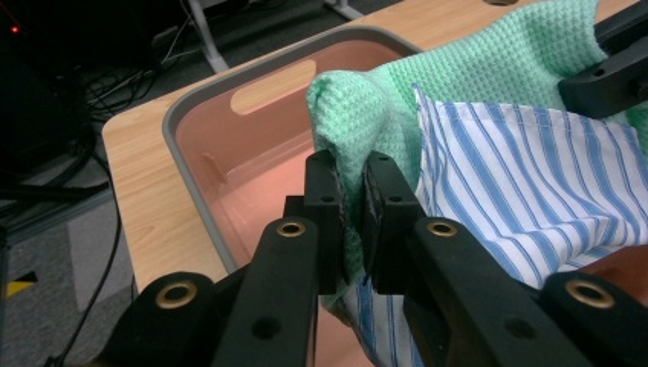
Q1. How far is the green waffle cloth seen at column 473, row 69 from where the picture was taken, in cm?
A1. approx. 13.6 cm

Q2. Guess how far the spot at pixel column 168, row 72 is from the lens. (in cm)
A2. approx. 162.6 cm

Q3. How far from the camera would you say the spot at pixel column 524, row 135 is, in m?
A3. approx. 0.127 m

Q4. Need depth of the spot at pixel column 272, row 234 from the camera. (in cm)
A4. approx. 7.4 cm

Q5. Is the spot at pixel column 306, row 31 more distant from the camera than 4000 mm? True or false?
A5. false

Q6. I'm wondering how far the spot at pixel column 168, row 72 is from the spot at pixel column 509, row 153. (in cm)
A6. approx. 180.0 cm

